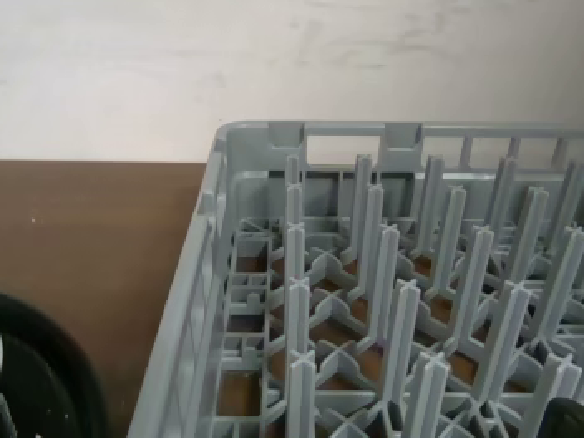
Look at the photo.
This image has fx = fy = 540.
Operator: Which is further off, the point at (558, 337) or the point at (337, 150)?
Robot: The point at (337, 150).
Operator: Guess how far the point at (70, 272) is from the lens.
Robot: 16.9 in.
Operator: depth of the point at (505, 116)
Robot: 23.9 in.
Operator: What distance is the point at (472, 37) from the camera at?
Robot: 22.3 in.
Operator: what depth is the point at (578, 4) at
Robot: 21.7 in.
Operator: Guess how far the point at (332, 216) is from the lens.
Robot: 18.9 in.
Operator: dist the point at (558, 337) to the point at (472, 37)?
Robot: 13.4 in.
